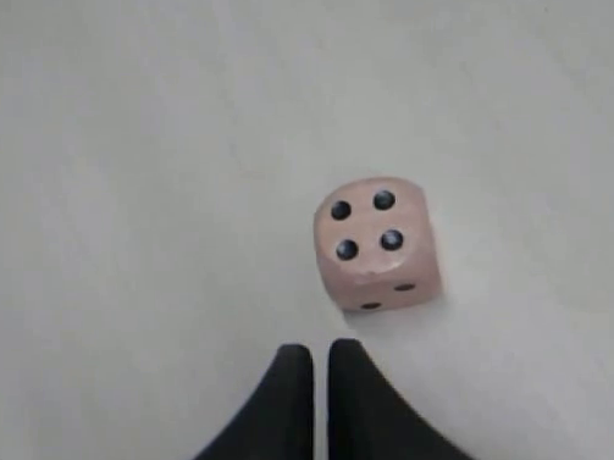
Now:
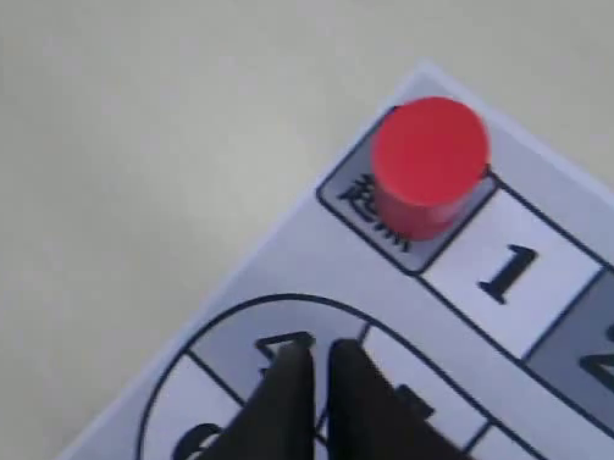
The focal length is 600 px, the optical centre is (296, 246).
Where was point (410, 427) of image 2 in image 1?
on the gripper
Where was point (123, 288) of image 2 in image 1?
out of view
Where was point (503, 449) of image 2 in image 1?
out of view
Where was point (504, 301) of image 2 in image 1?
out of view
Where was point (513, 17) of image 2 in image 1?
out of view
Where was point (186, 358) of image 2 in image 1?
out of view
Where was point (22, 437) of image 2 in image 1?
out of view
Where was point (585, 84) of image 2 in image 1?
out of view
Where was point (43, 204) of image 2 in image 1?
[569, 429]
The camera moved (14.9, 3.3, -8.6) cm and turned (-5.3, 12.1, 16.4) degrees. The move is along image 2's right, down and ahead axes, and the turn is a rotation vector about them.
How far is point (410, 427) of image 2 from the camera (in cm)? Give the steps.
In image 1: it moves with the camera, so can't triangulate
Estimated depth: about 8.2 cm
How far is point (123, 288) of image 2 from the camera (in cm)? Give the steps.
In image 1: out of view, so can't triangulate
Estimated depth: about 24.2 cm
